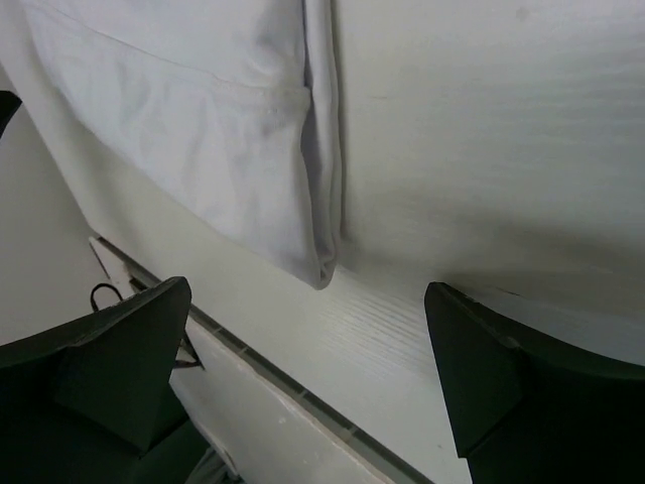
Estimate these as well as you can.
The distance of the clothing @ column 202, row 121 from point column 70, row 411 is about 15 cm.
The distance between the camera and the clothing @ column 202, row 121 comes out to 20 cm.
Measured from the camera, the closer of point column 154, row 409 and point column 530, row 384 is point column 530, row 384.
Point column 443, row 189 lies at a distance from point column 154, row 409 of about 12 cm.
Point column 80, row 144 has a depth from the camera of 46 cm.
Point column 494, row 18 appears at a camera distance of 10 cm.
